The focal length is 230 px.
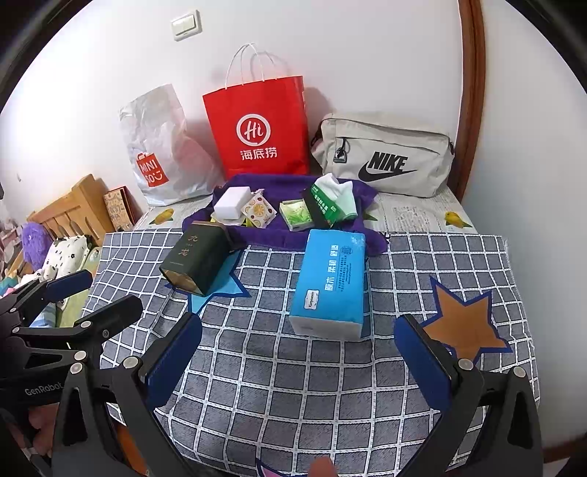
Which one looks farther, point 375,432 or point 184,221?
point 184,221

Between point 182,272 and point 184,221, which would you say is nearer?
point 182,272

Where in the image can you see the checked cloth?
(293, 386)

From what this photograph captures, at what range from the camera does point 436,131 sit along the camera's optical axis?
1.382 feet

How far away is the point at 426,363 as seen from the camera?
0.072 m

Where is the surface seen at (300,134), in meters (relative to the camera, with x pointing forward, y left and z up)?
(0.483, -0.006, 0.272)

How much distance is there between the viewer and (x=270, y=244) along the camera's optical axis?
0.412m

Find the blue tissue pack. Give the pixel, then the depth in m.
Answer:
[330, 282], 0.281 m

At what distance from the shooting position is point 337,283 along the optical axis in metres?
0.279

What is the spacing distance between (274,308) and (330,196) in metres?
0.250

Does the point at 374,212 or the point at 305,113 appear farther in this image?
the point at 305,113

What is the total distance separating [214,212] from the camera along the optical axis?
453mm

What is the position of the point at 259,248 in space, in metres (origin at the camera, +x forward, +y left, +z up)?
(0.417, 0.072, 0.003)

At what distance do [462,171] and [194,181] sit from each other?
2.685ft

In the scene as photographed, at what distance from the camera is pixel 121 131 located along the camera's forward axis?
1.255ft

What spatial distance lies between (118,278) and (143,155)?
30.6 centimetres

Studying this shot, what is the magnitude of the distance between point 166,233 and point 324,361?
0.430 metres

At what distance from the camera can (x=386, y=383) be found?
0.217 metres

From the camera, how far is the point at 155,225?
0.519 meters

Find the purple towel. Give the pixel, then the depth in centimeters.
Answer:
(272, 235), 39.5 centimeters
